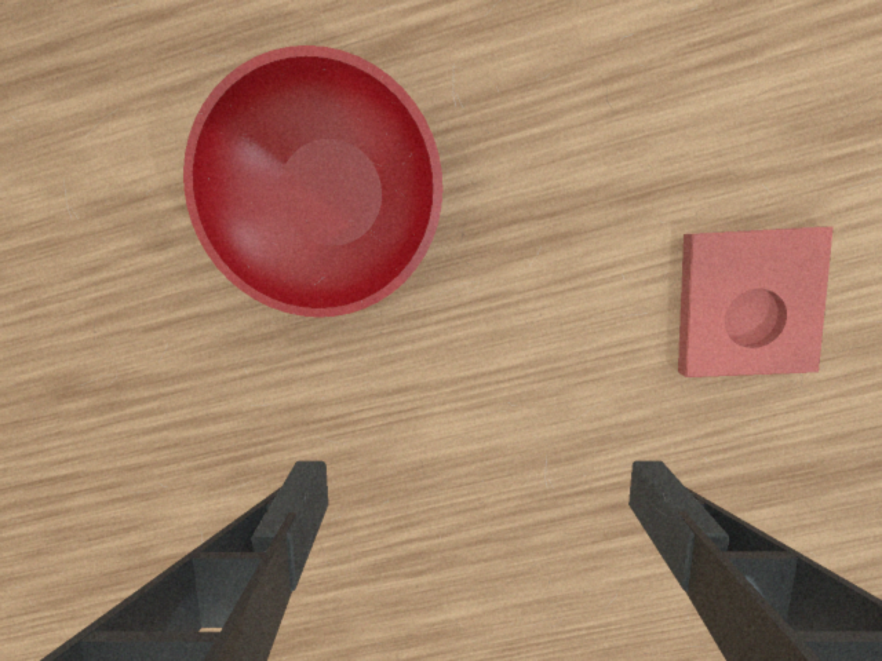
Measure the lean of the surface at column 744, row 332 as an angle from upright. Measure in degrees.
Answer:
90
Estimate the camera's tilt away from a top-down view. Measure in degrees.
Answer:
12
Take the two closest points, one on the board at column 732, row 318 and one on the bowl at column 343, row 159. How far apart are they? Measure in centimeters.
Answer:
10.3
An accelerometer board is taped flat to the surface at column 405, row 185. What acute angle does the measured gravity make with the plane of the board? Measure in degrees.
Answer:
52
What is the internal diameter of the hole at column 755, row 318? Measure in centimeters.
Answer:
2.5
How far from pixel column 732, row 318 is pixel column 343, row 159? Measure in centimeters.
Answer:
17.7
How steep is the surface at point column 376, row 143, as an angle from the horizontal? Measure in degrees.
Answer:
33
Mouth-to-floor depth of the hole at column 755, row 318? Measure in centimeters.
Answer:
0.6
